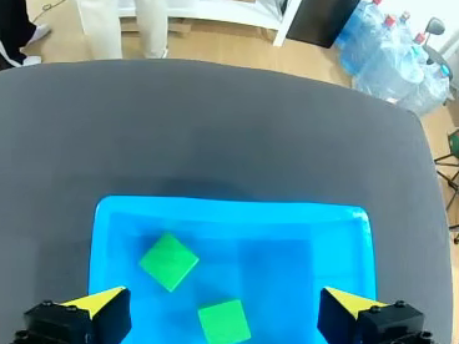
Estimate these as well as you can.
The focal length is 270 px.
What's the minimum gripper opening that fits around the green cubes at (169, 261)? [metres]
0.030 m

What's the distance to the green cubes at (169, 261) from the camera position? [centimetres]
16.9 cm

